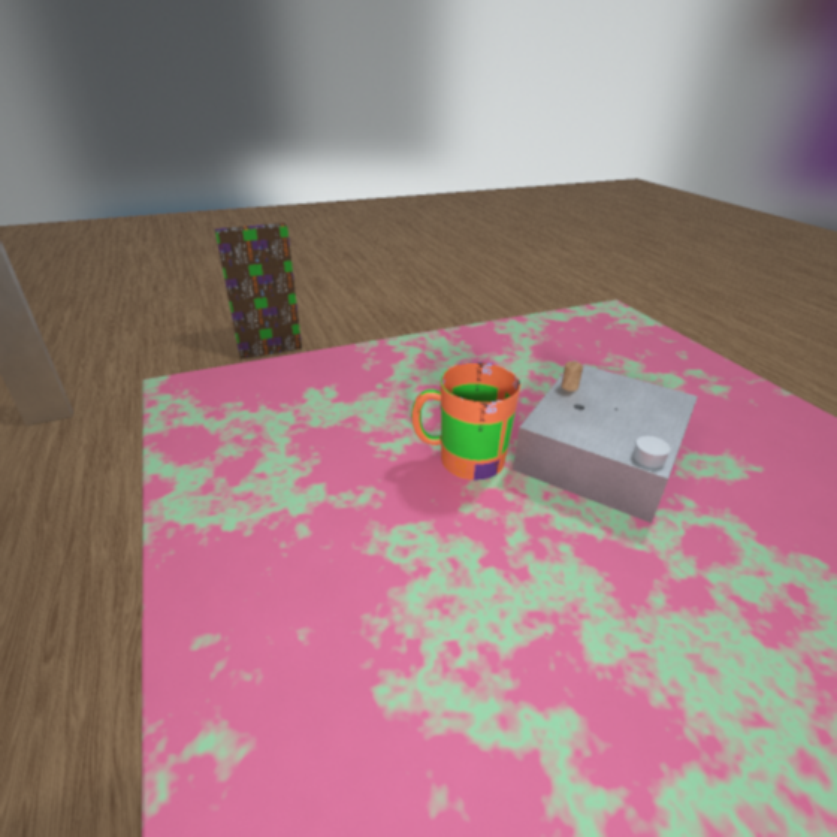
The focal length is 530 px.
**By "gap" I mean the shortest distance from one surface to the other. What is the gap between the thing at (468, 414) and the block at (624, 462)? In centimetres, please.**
0.7 cm

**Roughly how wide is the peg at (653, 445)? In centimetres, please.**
2.8 cm

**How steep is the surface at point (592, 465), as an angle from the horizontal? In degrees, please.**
90 degrees

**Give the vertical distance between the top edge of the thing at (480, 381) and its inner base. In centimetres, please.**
9.3 cm

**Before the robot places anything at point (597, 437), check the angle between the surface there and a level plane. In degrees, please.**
0 degrees

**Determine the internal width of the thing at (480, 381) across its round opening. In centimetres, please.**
7.4 cm

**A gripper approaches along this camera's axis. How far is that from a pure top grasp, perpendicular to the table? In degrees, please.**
55 degrees

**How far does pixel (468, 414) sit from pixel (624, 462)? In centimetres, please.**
14.4 cm

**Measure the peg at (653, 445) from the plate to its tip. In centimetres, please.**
1.4 cm

